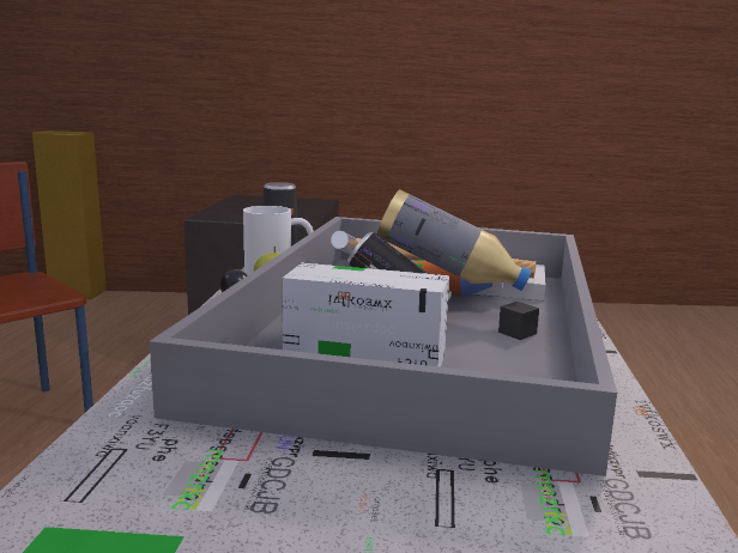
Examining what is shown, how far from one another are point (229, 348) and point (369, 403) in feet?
0.430

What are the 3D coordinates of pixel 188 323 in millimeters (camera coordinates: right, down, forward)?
(-170, 45, 657)

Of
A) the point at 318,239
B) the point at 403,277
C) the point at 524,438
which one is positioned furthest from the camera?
the point at 318,239

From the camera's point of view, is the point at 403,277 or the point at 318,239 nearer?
the point at 403,277

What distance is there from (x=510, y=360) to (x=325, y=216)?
77.04 inches

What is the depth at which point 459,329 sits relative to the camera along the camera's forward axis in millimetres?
862

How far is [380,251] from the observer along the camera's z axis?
0.859 metres

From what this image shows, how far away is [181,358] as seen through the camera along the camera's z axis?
2.002ft

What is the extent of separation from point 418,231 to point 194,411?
370 mm

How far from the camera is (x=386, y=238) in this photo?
886 millimetres

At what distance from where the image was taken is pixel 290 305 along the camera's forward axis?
0.737m

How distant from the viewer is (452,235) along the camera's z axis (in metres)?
0.857

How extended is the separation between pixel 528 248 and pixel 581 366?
441 mm

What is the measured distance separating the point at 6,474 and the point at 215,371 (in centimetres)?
182.5

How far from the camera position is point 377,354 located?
2.394 ft

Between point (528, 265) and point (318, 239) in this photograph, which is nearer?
point (528, 265)

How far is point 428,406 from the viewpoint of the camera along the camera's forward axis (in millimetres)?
568

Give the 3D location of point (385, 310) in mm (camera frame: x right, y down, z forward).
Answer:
(17, 36, 714)

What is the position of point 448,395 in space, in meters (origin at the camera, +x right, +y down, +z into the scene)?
(0.066, 0.099, 0.562)

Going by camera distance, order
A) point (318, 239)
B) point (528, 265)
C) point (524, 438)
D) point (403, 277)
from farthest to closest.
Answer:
point (318, 239), point (528, 265), point (403, 277), point (524, 438)

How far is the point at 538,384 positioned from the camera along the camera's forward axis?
21.31 inches

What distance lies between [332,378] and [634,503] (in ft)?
0.854

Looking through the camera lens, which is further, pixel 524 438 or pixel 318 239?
pixel 318 239
